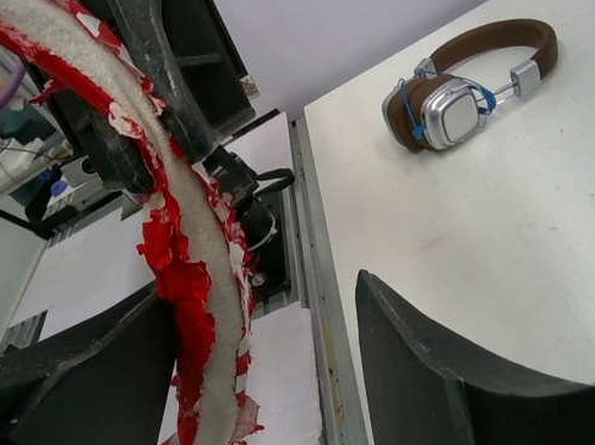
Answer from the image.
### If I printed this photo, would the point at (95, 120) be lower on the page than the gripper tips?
No.

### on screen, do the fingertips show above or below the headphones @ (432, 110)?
In the image, the fingertips are below the headphones @ (432, 110).

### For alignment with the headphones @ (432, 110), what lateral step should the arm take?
Looks like 154 millimetres to the right.

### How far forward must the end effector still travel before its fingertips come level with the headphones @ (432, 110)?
The headphones @ (432, 110) is 334 millimetres ahead.

